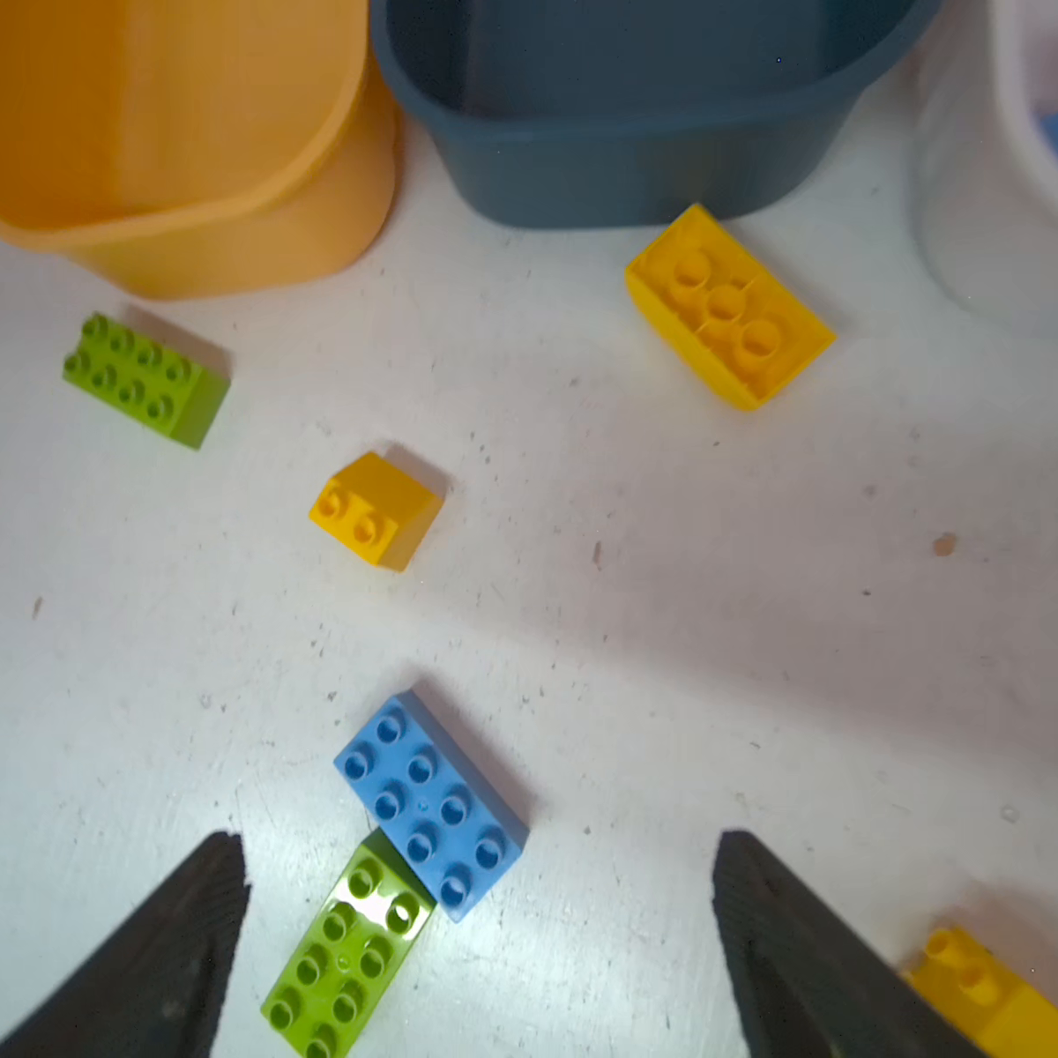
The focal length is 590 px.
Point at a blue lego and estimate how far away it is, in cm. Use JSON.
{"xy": [443, 813], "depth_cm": 19.3}
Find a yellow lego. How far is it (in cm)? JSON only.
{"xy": [736, 324], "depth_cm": 19.7}
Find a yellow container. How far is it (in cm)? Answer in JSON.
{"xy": [178, 148], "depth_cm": 27.9}
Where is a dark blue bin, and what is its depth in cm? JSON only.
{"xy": [619, 134], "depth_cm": 16.6}
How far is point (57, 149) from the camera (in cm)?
25.5
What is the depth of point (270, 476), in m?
0.248
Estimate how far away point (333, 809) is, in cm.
22.4
